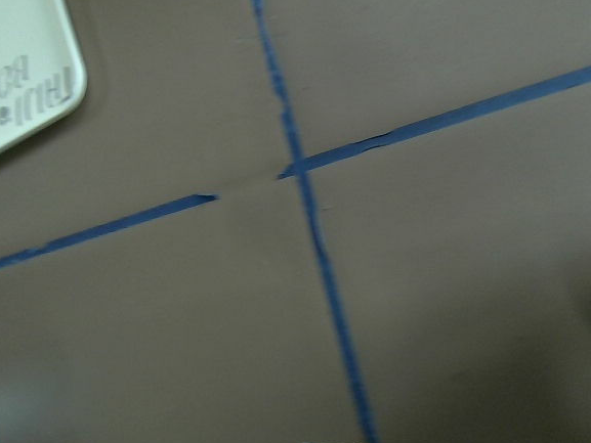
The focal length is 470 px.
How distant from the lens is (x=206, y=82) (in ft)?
1.296

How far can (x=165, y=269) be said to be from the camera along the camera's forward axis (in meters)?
0.395

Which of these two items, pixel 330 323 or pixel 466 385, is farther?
pixel 330 323

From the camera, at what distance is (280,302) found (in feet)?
1.185

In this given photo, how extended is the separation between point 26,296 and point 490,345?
1.320 ft

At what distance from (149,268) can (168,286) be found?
0.97 inches

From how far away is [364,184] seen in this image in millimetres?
347

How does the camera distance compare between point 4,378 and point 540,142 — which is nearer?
point 540,142

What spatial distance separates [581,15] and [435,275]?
0.194m

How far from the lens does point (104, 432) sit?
0.404 meters

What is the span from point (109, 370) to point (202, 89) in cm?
25.4

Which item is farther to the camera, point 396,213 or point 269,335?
point 269,335

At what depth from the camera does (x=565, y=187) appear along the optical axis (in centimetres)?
30.6

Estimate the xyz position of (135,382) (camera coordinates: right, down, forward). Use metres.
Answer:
(-0.135, 0.136, 0.397)

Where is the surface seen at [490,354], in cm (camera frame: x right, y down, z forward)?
(12.8, 8.8, 31.3)

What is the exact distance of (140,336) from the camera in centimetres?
39.9

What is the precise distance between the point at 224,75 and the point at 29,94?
0.689 ft

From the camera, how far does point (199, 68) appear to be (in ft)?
1.306

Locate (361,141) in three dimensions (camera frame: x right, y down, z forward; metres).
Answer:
(0.048, -0.059, 0.350)

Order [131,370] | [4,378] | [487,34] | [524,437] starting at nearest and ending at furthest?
1. [524,437]
2. [487,34]
3. [131,370]
4. [4,378]

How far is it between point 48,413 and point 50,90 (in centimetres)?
30.0

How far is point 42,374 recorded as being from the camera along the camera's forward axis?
429mm

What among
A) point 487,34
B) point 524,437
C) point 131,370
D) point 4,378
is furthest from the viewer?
point 4,378
